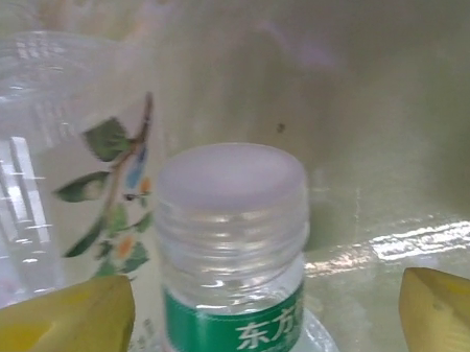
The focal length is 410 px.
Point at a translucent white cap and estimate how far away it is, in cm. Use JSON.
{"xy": [231, 215], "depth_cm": 9.4}
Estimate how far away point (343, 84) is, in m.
0.11
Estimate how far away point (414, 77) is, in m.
0.10
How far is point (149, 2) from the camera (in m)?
0.14
